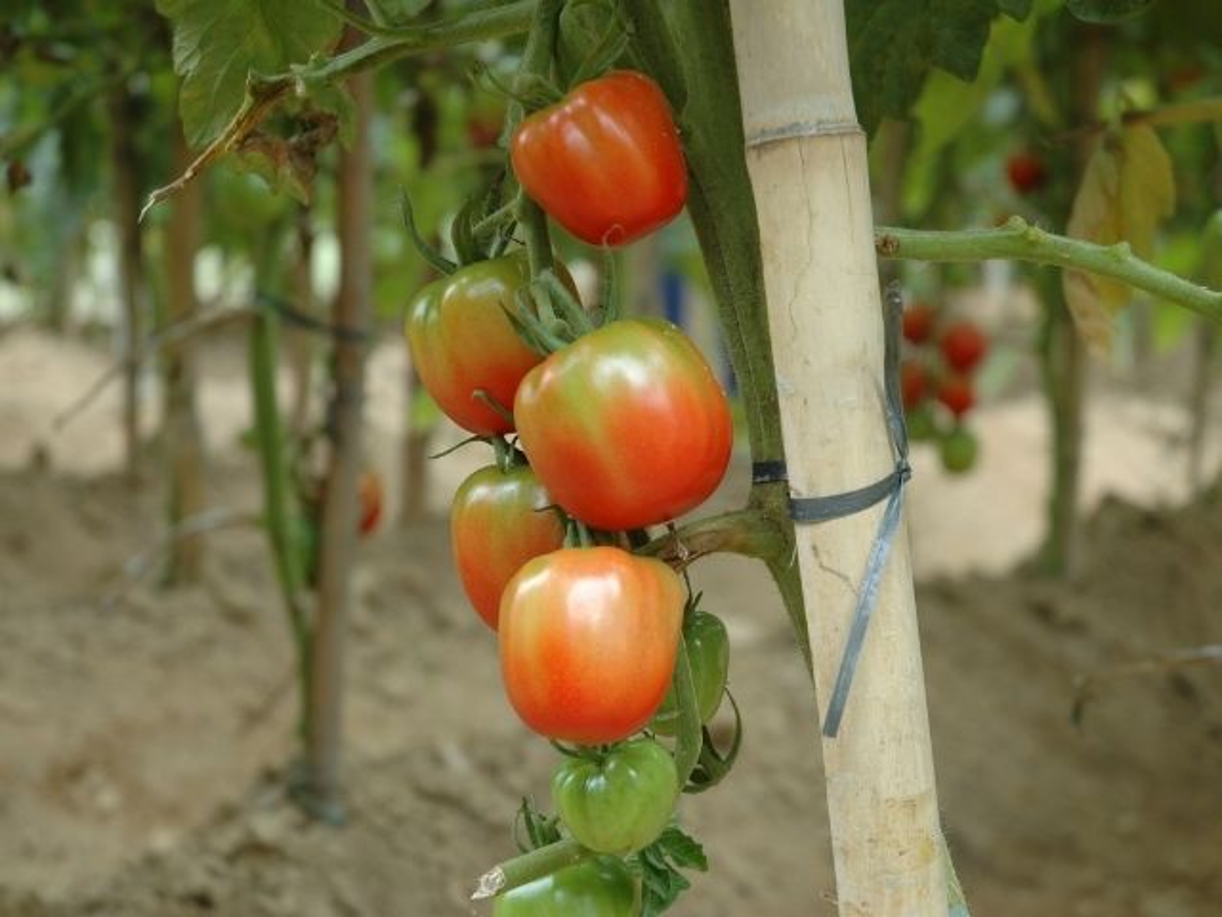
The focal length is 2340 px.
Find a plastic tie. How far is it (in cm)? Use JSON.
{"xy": [860, 505], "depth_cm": 70.4}
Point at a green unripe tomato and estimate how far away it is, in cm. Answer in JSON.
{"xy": [617, 797], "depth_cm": 69.0}
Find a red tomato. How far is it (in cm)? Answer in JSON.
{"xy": [625, 425], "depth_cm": 68.4}
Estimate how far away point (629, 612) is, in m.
0.680
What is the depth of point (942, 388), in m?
2.085
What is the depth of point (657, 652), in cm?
69.2
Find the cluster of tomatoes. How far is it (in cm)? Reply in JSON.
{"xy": [585, 484], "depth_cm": 69.2}
